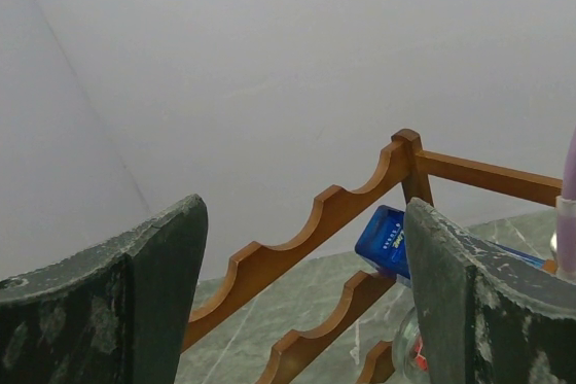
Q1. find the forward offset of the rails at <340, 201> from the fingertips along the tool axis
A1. Still 14.6 cm.

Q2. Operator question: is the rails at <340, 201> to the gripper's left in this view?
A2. no

